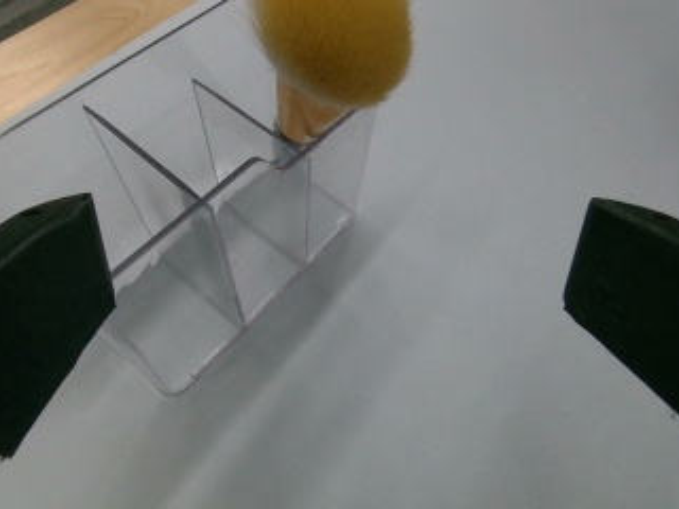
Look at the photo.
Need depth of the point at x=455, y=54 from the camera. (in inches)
12.4
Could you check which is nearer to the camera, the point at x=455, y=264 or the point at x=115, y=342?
point at x=115, y=342
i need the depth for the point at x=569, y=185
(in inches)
10.4
